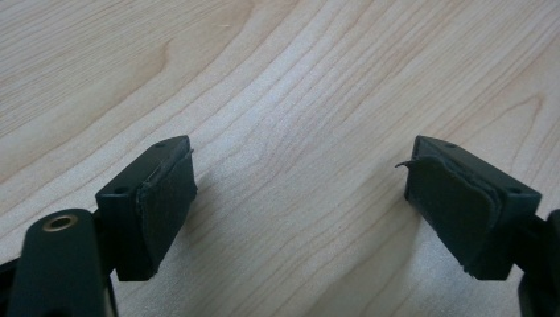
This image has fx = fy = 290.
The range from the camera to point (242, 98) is 12.5 cm.
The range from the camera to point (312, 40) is 14.0 cm.
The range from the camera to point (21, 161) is 11.0 cm.
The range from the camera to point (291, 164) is 11.2 cm.
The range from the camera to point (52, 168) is 11.0 cm.
